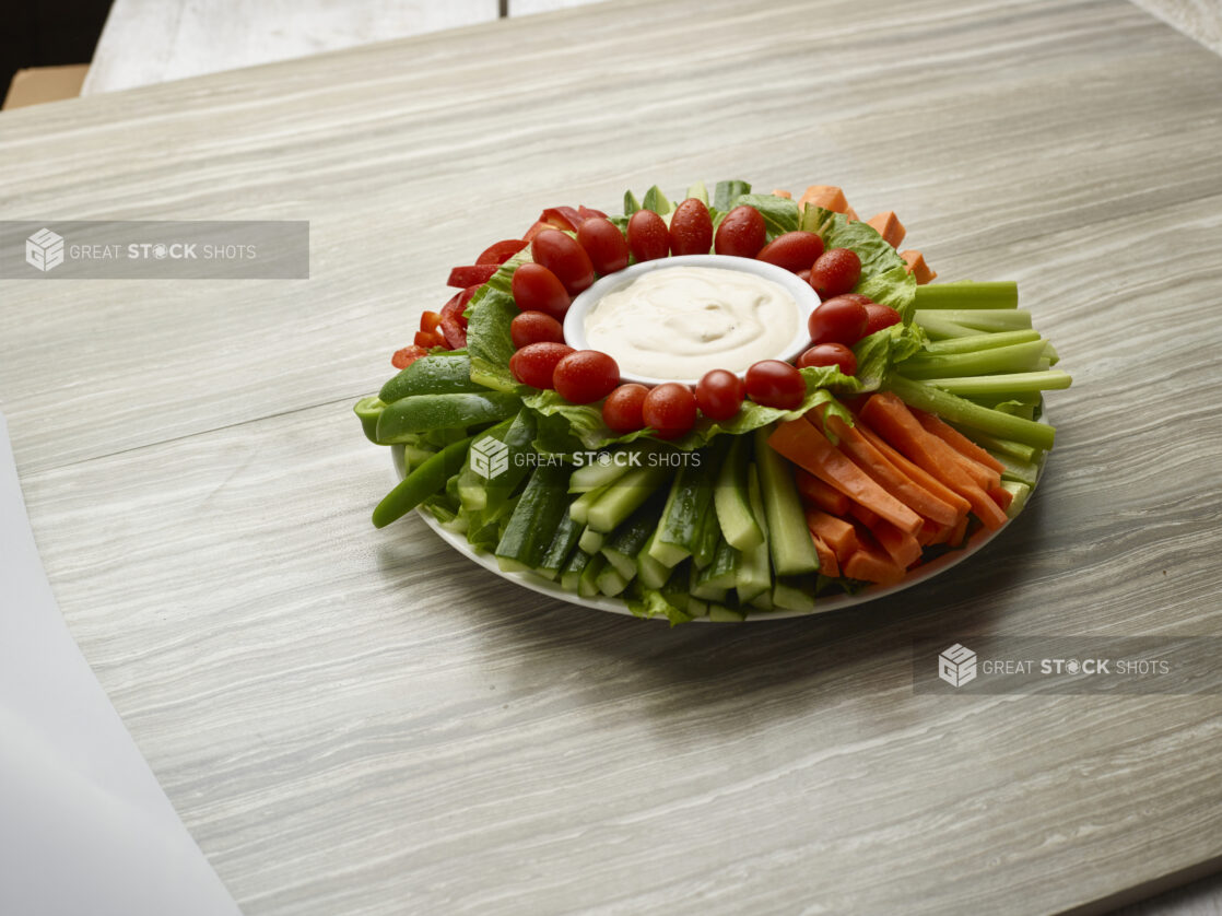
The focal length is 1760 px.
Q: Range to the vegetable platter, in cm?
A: Roughly 79.6cm.
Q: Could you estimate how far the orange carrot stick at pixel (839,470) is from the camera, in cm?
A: The depth is 79.3cm.
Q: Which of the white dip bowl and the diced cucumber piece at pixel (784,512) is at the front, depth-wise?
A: The diced cucumber piece is closer.
